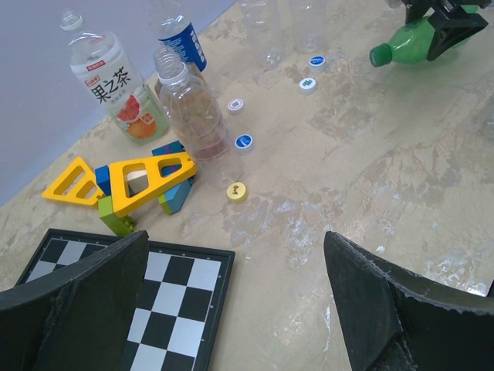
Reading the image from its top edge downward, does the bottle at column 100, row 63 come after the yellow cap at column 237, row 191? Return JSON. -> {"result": "no"}
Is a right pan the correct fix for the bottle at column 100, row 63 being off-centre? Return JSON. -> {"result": "no"}
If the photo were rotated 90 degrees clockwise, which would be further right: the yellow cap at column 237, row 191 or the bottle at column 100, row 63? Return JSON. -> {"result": "the bottle"}
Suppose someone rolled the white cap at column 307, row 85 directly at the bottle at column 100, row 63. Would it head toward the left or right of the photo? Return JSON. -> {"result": "left"}
